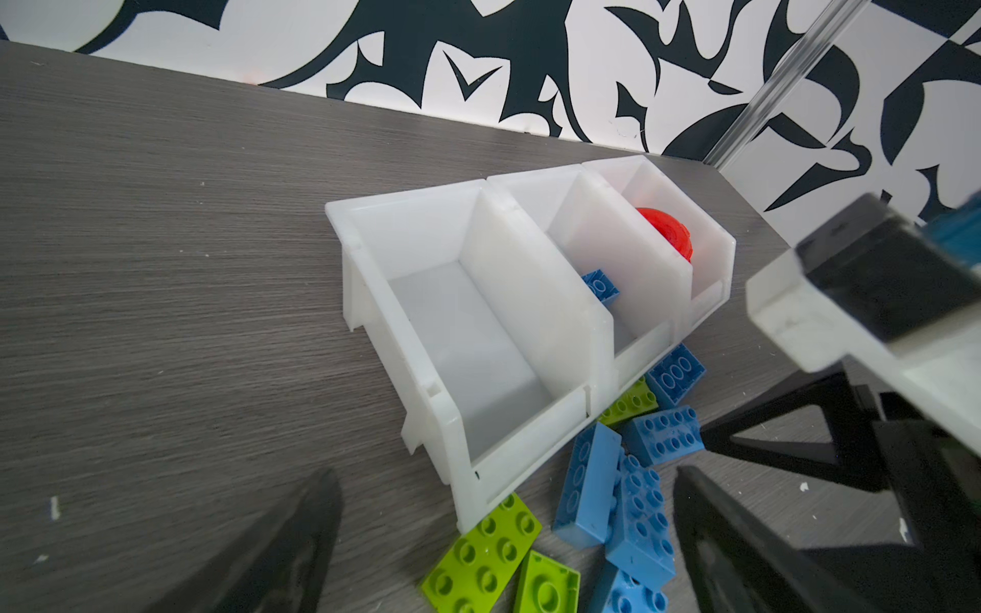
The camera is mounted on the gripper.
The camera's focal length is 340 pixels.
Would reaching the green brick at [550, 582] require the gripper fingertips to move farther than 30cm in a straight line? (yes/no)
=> No.
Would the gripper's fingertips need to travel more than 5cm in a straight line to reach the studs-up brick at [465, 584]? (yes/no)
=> Yes.
